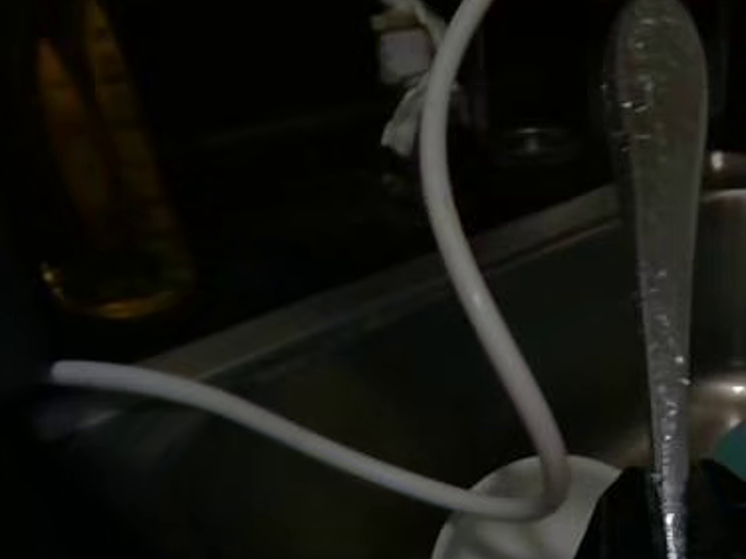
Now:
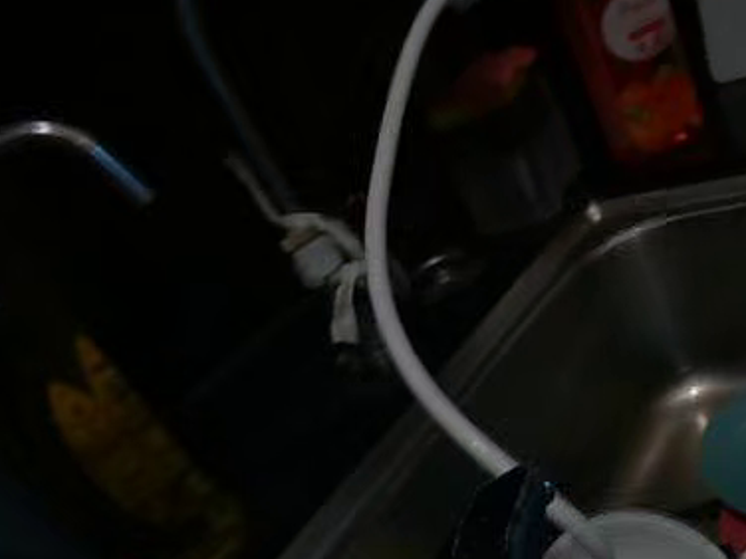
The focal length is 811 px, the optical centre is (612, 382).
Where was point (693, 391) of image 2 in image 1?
[737, 388]
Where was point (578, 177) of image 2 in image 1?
[716, 117]
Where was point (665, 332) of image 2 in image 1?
[735, 310]
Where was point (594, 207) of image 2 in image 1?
[718, 154]
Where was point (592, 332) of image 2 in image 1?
hidden
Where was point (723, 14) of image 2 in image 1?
out of view
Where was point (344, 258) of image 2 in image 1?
[430, 62]
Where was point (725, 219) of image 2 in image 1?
out of view
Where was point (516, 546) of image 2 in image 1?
on the gripper
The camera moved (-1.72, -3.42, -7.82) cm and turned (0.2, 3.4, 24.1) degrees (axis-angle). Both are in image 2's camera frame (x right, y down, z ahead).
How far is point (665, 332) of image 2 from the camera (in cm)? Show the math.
Same point in image 1: (735, 310)
Lens distortion: small
Corrected for the turn = (735, 310) rotated by (-0.2, -3.4, -24.1) degrees = (648, 279)
Parallax in y = 279 - 332 = -53 px
Pixels from centre = 279 - 382 = -103 px
Depth = (focal length · move down - pixels from centre · move ahead) / parallax = (811 · (-3.42) - (-103) · (-7.82)) / (-53) = (-2773.62 - 805.46) / (-53) = -3579.08 / (-53) = 67.5 cm
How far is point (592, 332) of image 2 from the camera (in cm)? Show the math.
Same point in image 1: hidden, so can't triangulate
Estimated depth ≈ 63.2 cm
